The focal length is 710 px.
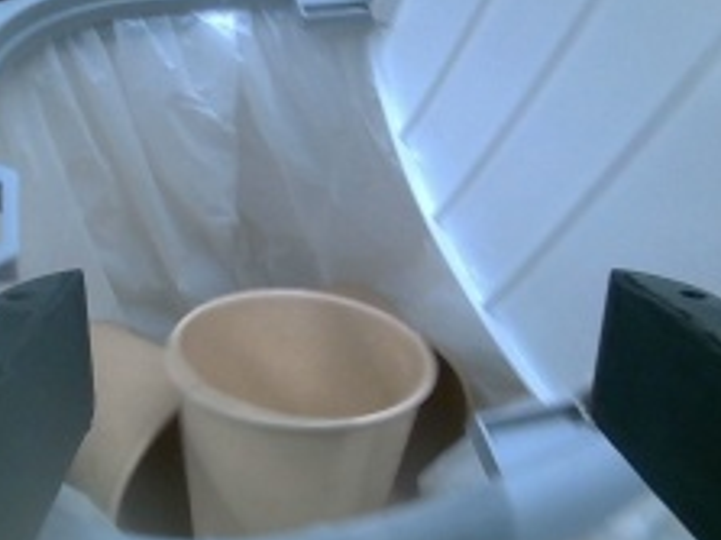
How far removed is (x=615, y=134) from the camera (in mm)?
161

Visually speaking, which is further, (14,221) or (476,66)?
(476,66)

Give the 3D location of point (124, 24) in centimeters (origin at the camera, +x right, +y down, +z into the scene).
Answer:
(-7.5, -7.8, 21.6)

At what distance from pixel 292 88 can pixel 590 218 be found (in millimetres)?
121

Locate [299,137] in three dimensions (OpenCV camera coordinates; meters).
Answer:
(-0.023, -0.049, 0.259)

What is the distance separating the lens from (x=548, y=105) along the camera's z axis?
0.577 feet

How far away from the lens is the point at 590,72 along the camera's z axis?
16.5 cm

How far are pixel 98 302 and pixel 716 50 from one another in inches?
9.10

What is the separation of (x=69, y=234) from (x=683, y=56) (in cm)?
20.2

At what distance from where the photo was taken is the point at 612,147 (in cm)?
16.2

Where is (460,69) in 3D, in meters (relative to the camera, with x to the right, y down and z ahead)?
(0.028, -0.057, 0.202)

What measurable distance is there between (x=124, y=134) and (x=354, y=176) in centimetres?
8.7

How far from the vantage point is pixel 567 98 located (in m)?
0.171

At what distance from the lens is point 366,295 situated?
0.308 metres

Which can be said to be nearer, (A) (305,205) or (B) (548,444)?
(B) (548,444)

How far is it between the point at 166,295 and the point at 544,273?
0.582 feet

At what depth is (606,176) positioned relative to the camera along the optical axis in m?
0.163

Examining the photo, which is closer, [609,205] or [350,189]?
[609,205]

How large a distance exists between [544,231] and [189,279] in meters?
0.170

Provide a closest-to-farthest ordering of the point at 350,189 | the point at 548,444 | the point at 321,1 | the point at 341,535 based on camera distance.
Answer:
1. the point at 341,535
2. the point at 548,444
3. the point at 321,1
4. the point at 350,189

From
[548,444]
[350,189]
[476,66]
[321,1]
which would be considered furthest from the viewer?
[350,189]

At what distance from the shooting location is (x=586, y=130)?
6.58 inches

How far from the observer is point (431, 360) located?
0.750ft
